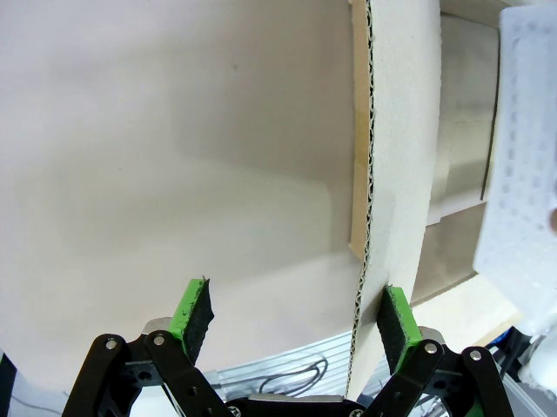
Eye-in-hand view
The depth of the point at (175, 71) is 20.8 cm.
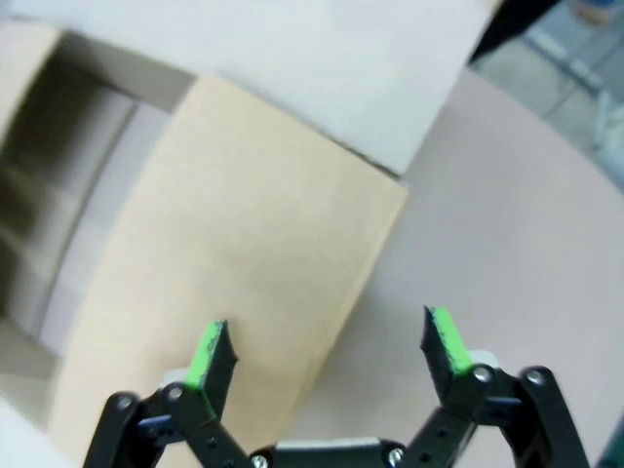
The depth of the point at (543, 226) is 30.2 cm.
